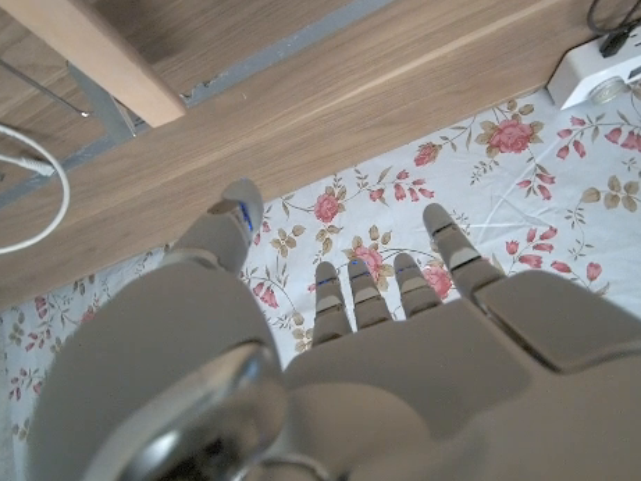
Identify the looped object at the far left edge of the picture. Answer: It is a white cable.
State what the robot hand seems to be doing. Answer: The hand is hovering open over the covered surface without holding anything, so no specific task is clear.
what's the real distance pixel <35, 53> to the white power strip located at <619, 63>
(Unit: inches) Number only. Answer: 24.3
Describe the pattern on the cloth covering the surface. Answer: Pink flowers with brownish leaves on white
